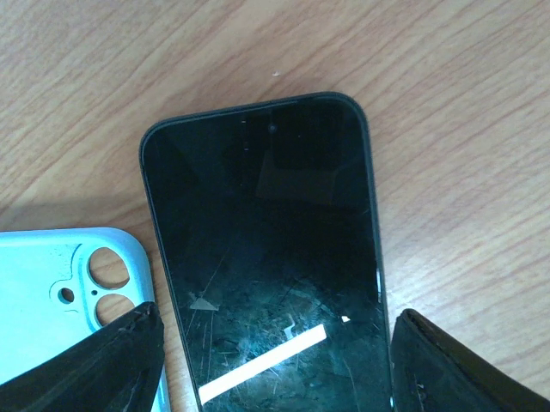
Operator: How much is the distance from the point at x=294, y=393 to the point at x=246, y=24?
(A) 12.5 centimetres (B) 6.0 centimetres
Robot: A
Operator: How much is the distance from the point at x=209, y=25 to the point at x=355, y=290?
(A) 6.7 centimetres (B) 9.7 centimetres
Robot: B
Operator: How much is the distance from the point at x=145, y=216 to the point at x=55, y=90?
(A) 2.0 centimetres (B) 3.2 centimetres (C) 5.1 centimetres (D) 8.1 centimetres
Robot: C
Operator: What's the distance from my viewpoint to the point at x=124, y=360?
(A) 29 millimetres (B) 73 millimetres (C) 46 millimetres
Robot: B
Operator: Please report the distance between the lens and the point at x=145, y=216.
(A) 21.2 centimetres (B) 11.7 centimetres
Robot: B
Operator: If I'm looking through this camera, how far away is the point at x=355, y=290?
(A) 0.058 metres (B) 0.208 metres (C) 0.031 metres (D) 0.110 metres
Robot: D
